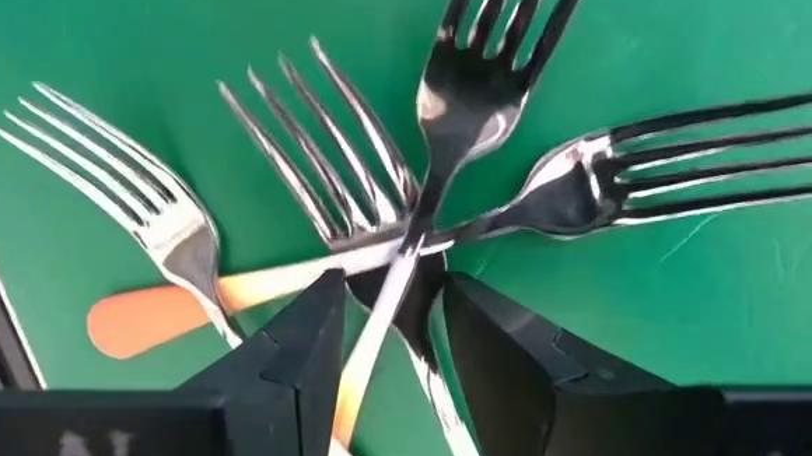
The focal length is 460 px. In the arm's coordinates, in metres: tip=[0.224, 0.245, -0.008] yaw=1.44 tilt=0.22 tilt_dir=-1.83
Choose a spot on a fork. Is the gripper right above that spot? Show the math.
Fork: pixel (147, 200)
Where the gripper would land: (406, 297)
Gap right in the image ≈ -0.057 m
Gap up in the image ≈ 0.024 m
Image right, in the arm's axes = (cos(yaw), sin(yaw)) = (cos(1.44), sin(1.44)) = (0.130, 0.991)
Image up, in the arm's axes = (-sin(yaw), cos(yaw)) = (-0.991, 0.130)
Move = gap right × image right + gap up × image up = -0.057 × (0.130, 0.991) + 0.024 × (-0.991, 0.130) = (-0.031, -0.053) m
New position = tip + move = (0.224, 0.245) + (-0.031, -0.053) = (0.193, 0.192) m
Length of the move = √((-0.031)² + (-0.053)²) = 0.061 m
Lined up (within 0.02 m)? 0.061 ≥ 0.02, so no
